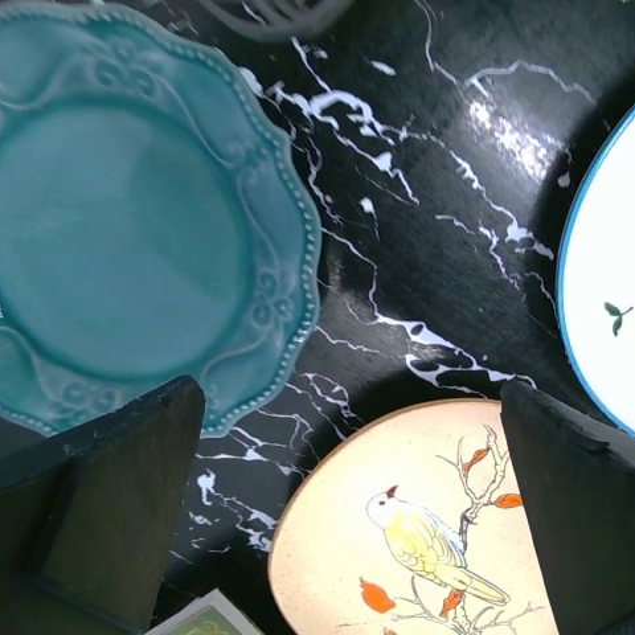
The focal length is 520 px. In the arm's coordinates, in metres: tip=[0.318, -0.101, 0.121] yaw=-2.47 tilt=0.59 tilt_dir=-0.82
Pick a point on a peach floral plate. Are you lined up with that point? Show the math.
Peach floral plate: at (404, 539)
Where the gripper would land: (368, 298)
Gap right in the picture ≈ 0.021 m
Gap up in the picture ≈ -0.136 m
Picture right, in the arm's axes = (cos(yaw), sin(yaw)) = (cos(-2.47), sin(-2.47)) = (-0.783, -0.622)
Picture up, in the arm's axes = (-sin(yaw), cos(yaw)) = (0.622, -0.783)
Move = gap right × picture right + gap up × picture up = 0.021 × (-0.783, -0.622) + (-0.136) × (0.622, -0.783) = (-0.101, 0.093) m
New position = tip + move = (0.318, -0.101) + (-0.101, 0.093) = (0.217, -0.008) m
Distance to move = √((-0.101)² + 0.093²) = 0.137 m
Lined up (within 0.02 m)? 0.137 ≥ 0.02, so no
